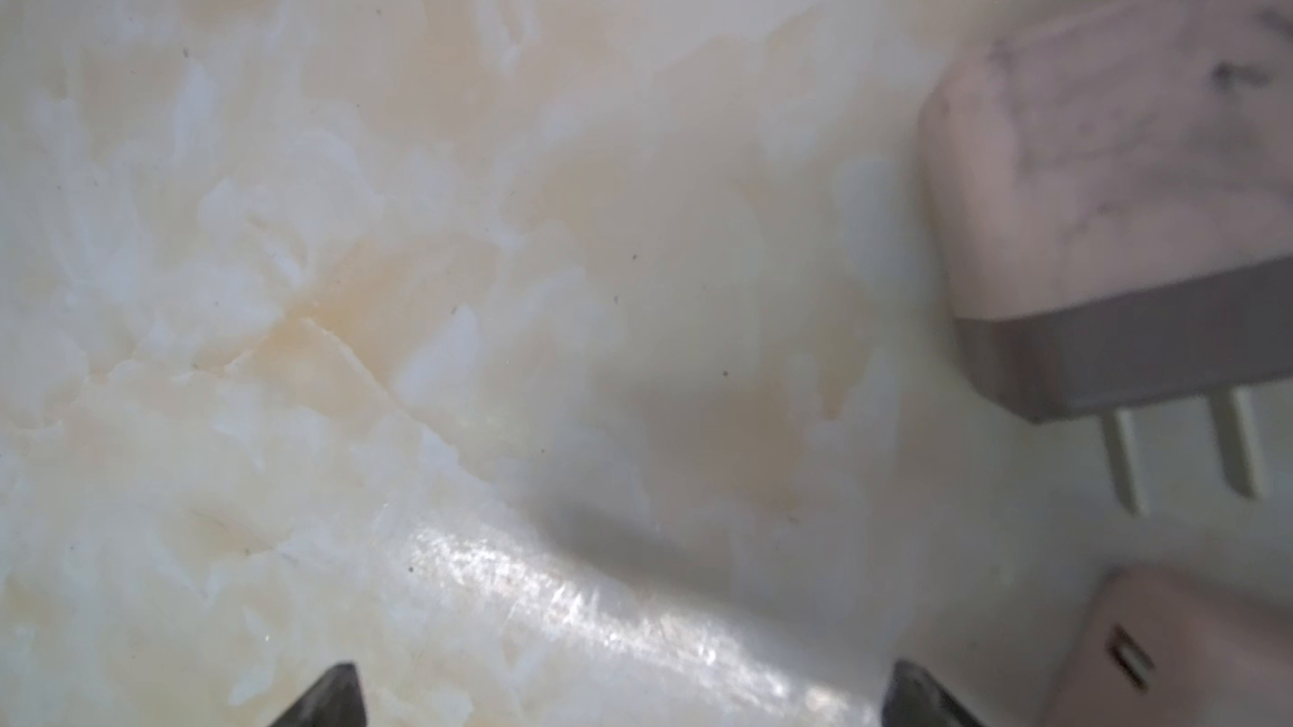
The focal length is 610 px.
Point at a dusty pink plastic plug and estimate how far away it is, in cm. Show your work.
Position in the image: (1165, 153)
Edges: (1103, 3), (1254, 498)
Span in the image = √((1254 - 1103)² + (498 - 3)²) = 518 px
Actual span ≈ 6.4 cm
Distance from the camera = focal length × actual span / span in the image = 610 × 6.4 / 518 = 7.5 cm
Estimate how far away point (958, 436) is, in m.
0.102
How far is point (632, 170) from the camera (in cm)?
11.3
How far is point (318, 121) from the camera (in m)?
0.131
